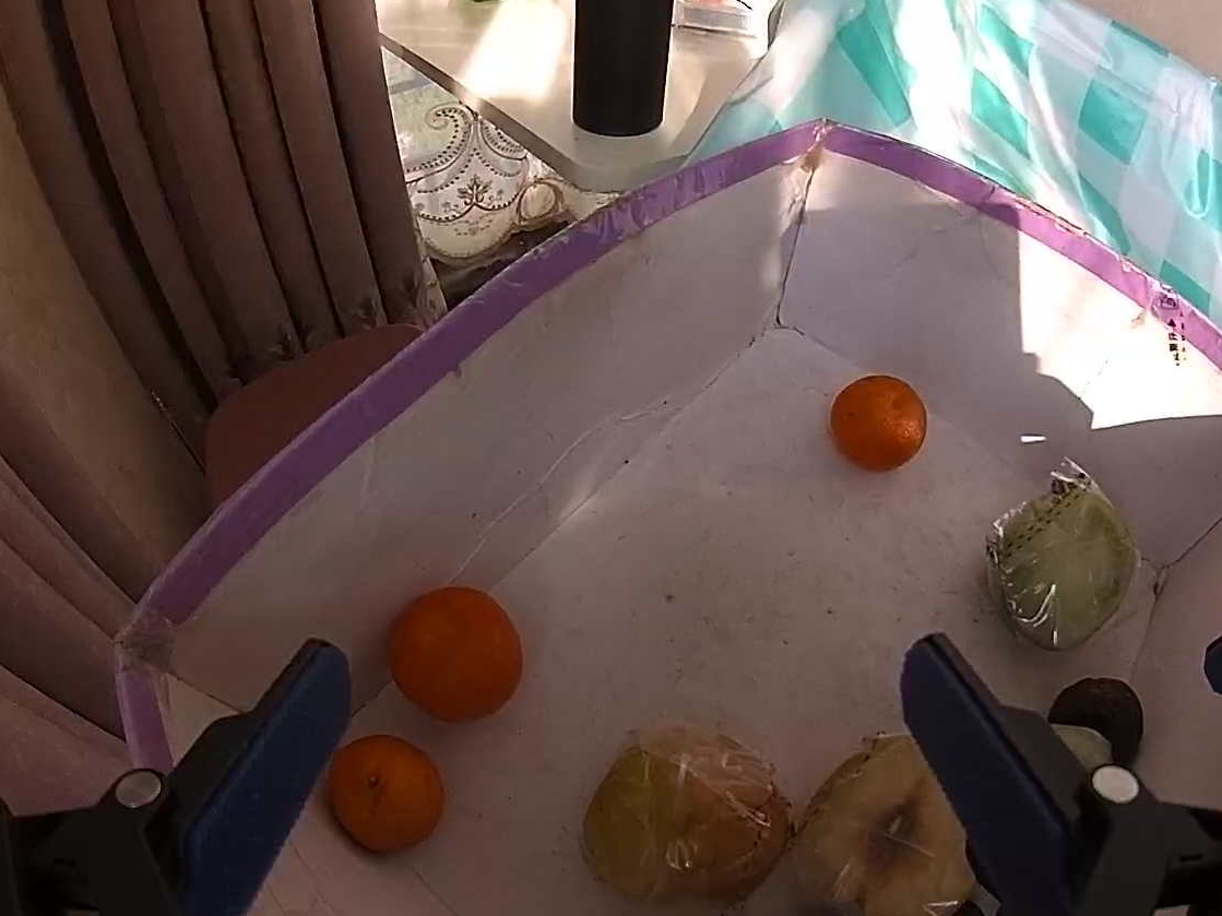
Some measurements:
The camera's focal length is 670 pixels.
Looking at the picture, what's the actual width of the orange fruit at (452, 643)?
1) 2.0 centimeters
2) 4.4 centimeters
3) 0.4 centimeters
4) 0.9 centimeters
2

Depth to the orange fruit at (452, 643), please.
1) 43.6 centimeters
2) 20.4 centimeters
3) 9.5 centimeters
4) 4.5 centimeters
2

